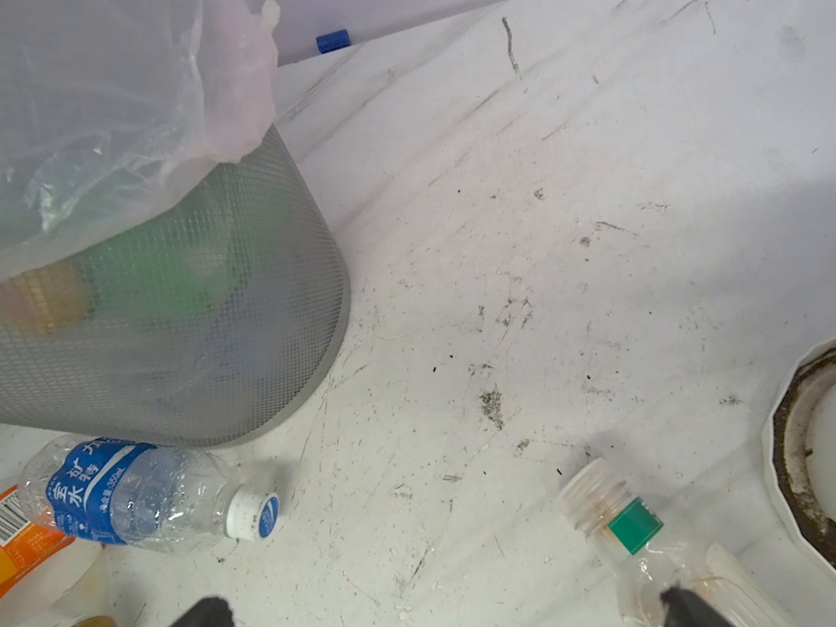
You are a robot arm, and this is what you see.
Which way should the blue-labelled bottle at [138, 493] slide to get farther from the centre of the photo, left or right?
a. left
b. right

a.

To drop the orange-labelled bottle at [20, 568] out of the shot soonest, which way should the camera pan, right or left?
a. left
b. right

b.

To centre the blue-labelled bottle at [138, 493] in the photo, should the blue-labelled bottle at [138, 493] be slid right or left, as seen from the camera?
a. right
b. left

a.

